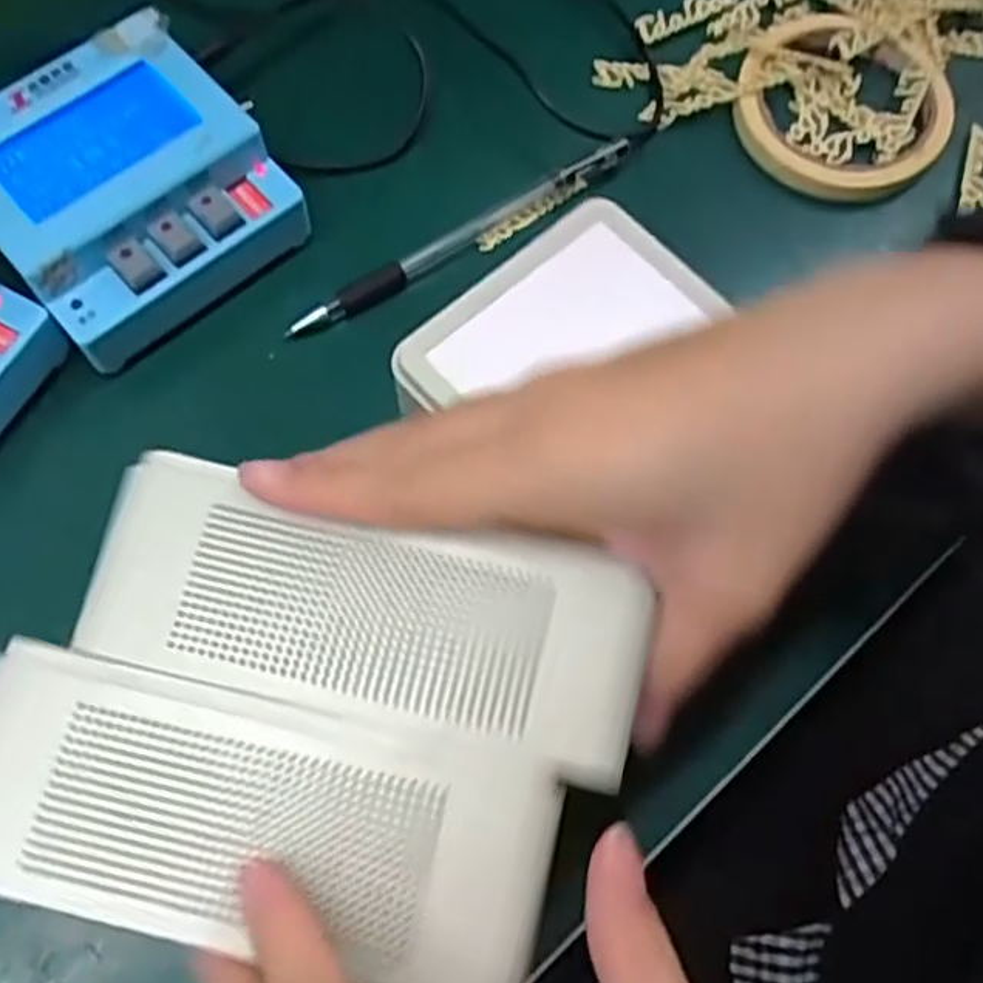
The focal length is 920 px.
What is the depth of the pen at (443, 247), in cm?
37.6
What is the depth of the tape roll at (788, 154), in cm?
40.1
